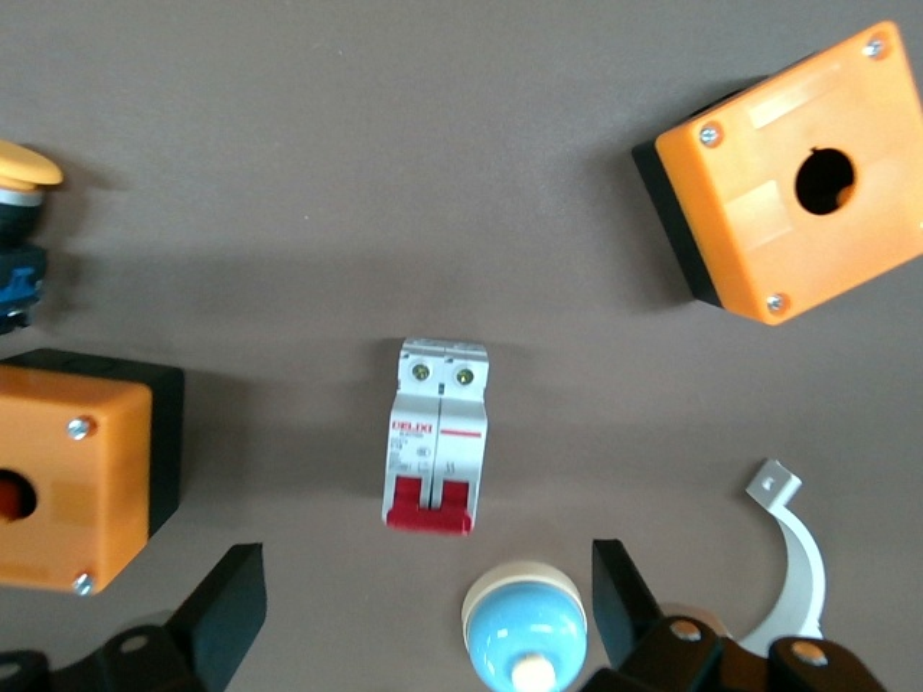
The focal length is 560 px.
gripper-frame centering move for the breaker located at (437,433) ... right by 0.1 cm and up by 2.4 cm
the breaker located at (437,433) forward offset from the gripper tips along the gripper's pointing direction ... 4.2 cm
